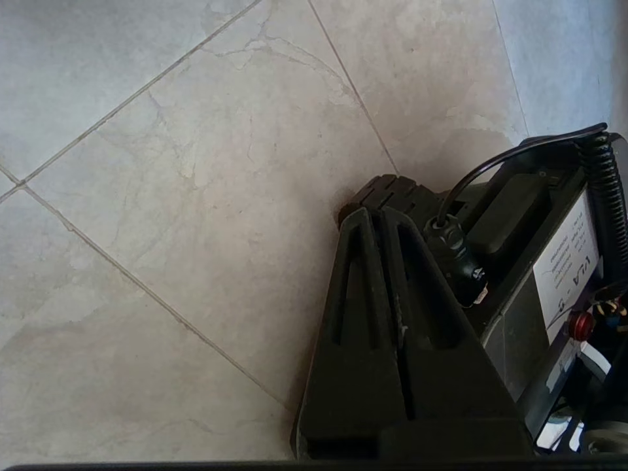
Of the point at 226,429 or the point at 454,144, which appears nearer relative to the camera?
the point at 226,429

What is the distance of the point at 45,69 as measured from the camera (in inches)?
12.29

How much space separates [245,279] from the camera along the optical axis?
1.429 ft

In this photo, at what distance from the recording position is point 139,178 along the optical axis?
0.361 meters

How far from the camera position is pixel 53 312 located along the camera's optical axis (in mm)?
343

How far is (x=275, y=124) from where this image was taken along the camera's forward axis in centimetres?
42.6

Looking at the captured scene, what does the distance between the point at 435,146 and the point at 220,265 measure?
0.335m

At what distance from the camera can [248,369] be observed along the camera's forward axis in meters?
0.454

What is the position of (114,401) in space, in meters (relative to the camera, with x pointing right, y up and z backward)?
(-0.175, -0.146, -0.381)

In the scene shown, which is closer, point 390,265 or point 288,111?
point 390,265

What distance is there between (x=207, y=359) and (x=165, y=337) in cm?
5.0

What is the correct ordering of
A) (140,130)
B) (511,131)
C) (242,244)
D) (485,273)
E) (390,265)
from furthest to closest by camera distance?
(511,131) > (242,244) > (140,130) > (485,273) > (390,265)

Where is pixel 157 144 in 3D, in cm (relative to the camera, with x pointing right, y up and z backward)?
(-13.0, 7.6, -36.4)

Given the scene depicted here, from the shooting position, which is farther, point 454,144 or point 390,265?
point 454,144

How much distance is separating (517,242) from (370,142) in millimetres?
245

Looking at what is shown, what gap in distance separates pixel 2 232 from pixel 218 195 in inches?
6.42

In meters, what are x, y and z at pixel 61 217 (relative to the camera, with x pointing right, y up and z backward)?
(-0.193, 0.014, -0.337)

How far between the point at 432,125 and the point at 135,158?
37.8 cm

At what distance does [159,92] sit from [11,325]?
21.1 centimetres

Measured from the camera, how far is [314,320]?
1.629 ft

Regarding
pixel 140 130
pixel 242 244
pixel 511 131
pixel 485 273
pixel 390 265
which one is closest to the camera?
pixel 390 265

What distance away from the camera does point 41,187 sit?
12.77 inches

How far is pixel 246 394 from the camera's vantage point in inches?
18.06
